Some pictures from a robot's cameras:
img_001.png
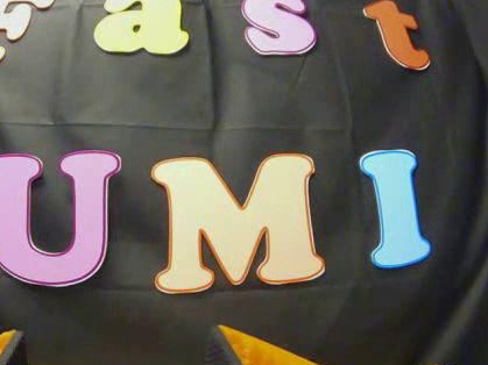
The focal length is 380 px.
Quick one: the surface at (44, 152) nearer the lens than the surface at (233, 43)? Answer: yes
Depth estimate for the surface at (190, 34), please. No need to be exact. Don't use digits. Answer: seventy centimetres
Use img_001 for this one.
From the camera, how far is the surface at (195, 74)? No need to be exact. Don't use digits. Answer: sixty-nine centimetres
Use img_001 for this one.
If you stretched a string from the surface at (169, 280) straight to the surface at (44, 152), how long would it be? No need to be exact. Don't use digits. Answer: thirty-five centimetres
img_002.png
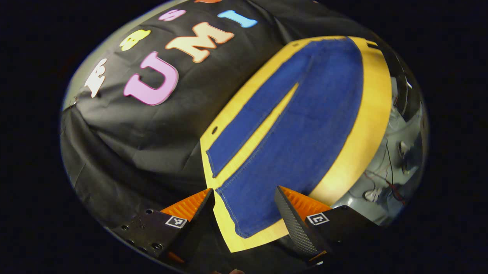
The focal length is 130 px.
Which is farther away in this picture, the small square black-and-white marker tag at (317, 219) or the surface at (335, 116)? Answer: the surface at (335, 116)
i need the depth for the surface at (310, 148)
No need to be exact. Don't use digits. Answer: twenty-three centimetres
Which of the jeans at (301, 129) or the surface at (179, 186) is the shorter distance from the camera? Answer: the jeans at (301, 129)
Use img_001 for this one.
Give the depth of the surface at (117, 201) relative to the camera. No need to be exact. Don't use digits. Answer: sixty-three centimetres
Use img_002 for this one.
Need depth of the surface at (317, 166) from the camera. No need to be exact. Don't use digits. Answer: twenty centimetres
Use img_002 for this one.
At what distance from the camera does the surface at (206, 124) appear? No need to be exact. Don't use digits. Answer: seventy-seven centimetres
